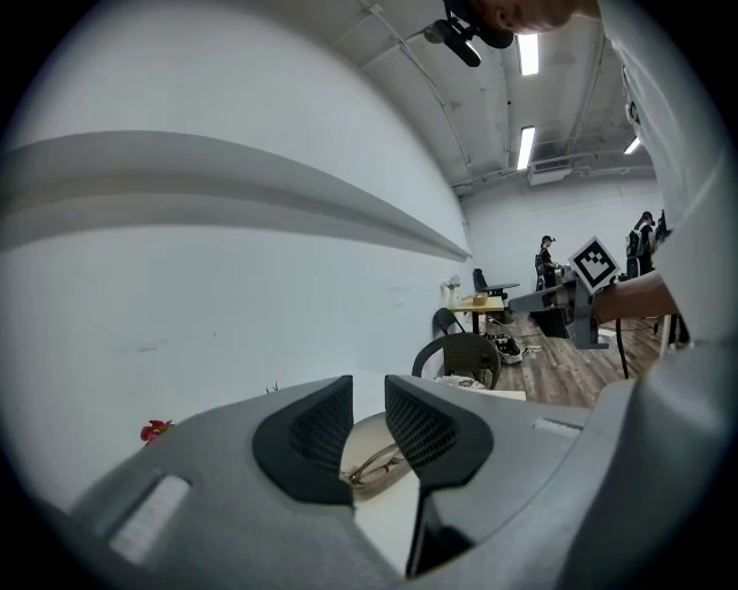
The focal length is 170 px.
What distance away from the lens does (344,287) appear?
72.4cm

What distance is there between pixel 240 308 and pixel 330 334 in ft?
1.077

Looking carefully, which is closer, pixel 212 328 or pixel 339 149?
pixel 212 328

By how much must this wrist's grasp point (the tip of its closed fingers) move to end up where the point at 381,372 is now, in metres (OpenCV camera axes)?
(0.056, 0.363, 0.739)

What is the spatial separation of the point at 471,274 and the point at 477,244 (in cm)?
97.3

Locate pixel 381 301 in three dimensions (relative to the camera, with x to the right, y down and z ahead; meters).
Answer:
(0.066, 0.048, 0.918)

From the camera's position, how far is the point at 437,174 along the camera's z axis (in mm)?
2148

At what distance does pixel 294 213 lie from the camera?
57.0 centimetres

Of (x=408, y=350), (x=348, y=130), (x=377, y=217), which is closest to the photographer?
(x=348, y=130)

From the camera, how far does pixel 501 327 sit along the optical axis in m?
2.729

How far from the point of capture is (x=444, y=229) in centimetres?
171.7

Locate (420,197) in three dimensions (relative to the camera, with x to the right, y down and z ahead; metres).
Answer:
(0.399, -0.735, 1.220)

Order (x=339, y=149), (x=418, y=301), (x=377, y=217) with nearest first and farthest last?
(x=339, y=149), (x=377, y=217), (x=418, y=301)

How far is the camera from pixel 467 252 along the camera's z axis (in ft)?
10.362

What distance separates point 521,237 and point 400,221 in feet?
14.245

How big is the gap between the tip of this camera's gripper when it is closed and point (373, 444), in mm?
270

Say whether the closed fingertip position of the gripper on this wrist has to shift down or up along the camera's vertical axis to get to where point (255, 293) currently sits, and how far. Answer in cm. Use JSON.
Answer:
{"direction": "up", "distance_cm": 5.1}

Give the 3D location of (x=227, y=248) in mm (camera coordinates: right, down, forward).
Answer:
(-387, -121, 395)

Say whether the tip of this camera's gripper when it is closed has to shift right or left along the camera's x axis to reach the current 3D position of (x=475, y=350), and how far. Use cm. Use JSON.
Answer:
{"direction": "right", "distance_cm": 71.3}

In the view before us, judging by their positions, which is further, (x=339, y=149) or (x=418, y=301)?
(x=418, y=301)

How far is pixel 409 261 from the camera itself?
50.14 inches

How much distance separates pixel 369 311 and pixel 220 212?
70.1 centimetres

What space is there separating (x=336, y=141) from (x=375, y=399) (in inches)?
36.97

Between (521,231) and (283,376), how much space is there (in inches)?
208.10

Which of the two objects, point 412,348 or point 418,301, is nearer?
point 412,348

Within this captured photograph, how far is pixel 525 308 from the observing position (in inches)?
9.20

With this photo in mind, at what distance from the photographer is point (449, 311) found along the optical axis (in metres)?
1.694
